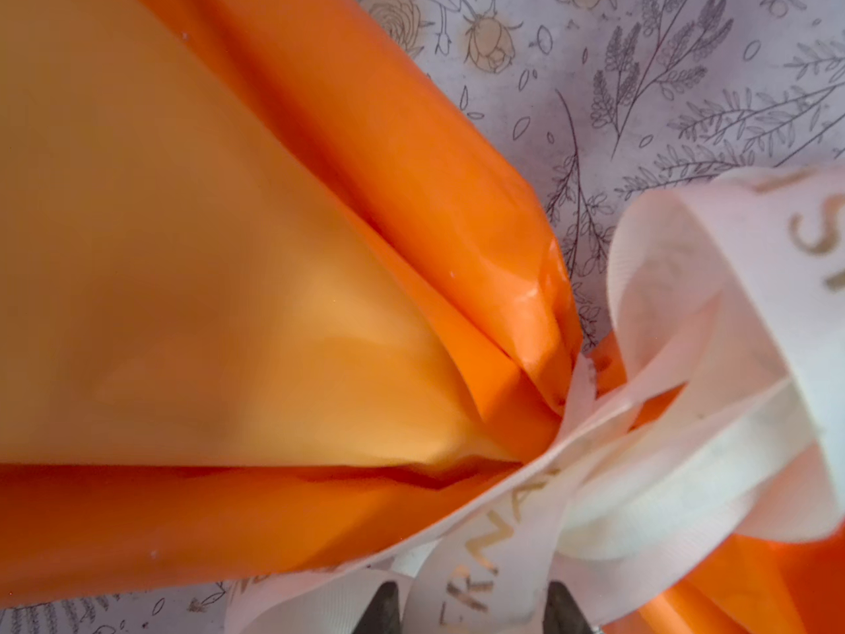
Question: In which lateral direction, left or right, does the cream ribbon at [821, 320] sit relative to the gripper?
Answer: right

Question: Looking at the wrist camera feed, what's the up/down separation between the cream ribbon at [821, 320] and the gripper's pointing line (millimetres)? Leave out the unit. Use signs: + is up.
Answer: +66

